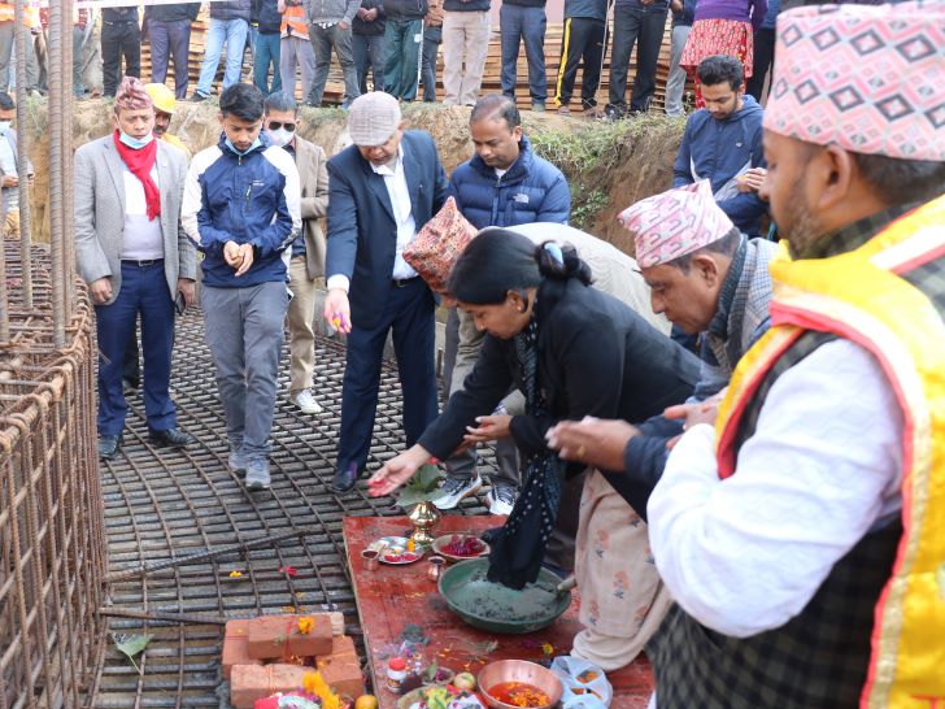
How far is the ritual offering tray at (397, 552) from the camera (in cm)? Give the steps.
Edges: (363, 551), (424, 550)
Actual span ~ 25.4 cm
Span in pixels = sqrt((424 - 363)**2 + (551 - 550)**2) = 61 px
Focal length ~ 980 px
Depth = focal length * actual span / span in pixels = 980 * 25.4 / 61 = 408.1 cm
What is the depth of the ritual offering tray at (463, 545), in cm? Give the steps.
Edges: (433, 551), (486, 543)
Actual span ~ 22.3 cm
Span in pixels = sqrt((486 - 433)**2 + (551 - 543)**2) = 54 px
Depth = focal length * actual span / span in pixels = 980 * 22.3 / 54 = 404.7 cm
